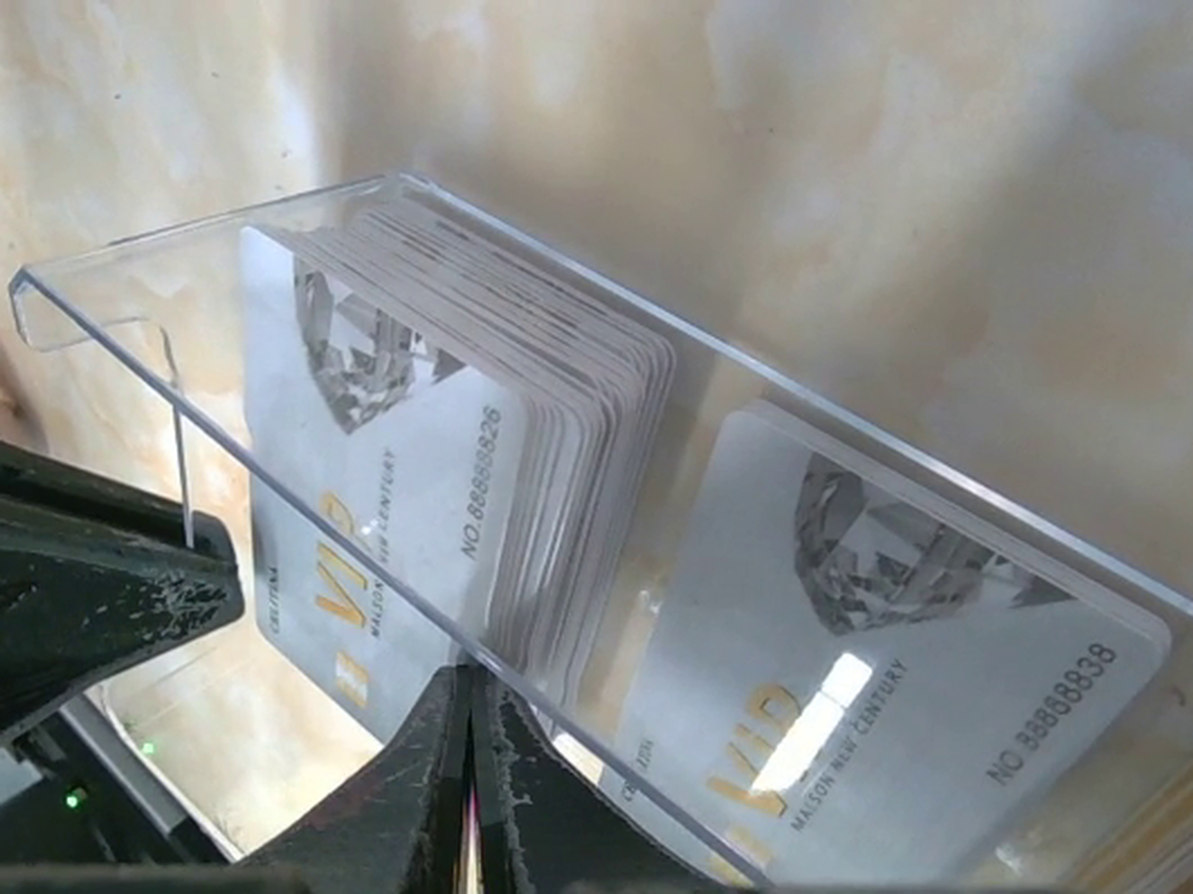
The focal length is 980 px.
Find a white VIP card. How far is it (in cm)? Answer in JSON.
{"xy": [893, 668], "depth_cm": 12.1}
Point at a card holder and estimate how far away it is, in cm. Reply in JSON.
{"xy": [686, 785], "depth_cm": 16.0}
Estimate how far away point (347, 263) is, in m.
0.128
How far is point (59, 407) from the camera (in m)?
0.297
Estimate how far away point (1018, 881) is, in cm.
12.4
